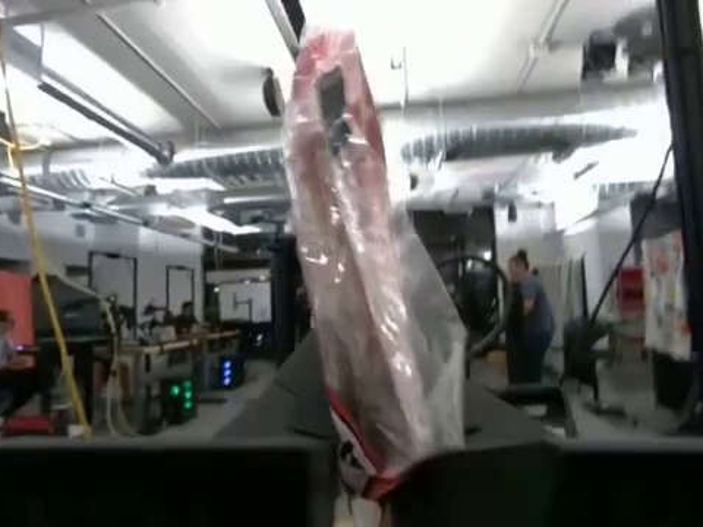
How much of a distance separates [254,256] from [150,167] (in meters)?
1.660

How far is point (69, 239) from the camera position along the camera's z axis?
17.369 feet

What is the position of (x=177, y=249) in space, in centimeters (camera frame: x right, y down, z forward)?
(-217.4, -17.3, 576.4)

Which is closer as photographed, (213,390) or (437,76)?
(437,76)

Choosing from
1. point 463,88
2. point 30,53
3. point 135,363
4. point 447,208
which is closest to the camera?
point 30,53

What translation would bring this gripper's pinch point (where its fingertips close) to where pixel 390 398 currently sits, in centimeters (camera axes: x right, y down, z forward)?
(0.5, -0.1, -4.1)

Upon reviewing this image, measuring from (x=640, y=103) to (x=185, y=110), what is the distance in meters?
3.927

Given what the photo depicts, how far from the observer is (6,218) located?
5350 mm

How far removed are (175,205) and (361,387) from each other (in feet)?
19.523

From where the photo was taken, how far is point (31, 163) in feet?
15.215

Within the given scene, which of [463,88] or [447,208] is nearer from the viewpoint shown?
[463,88]

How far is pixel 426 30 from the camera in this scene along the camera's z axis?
3403 mm

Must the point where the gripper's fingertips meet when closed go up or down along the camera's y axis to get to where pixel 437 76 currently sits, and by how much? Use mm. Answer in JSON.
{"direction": "up", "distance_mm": 1567}

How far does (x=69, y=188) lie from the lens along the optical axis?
5043 mm

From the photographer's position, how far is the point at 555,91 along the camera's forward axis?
429.6 centimetres

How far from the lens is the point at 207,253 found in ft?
19.206

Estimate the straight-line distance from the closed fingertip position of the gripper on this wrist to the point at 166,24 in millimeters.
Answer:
3632

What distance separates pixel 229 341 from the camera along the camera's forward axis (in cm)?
587.2

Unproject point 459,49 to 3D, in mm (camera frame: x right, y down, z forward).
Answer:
(804, -1621, 3669)

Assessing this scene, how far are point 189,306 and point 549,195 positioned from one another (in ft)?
14.262

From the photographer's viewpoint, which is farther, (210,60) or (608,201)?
(608,201)

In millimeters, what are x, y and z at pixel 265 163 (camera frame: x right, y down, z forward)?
(-909, -1053, 4942)

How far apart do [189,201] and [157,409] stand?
2.436 metres

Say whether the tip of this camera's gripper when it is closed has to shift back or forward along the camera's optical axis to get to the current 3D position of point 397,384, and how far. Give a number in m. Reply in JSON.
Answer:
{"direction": "back", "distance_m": 0.041}

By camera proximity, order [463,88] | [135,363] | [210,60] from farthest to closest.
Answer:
[135,363]
[463,88]
[210,60]

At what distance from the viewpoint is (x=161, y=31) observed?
3162 millimetres

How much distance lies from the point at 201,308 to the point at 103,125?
8.193 feet
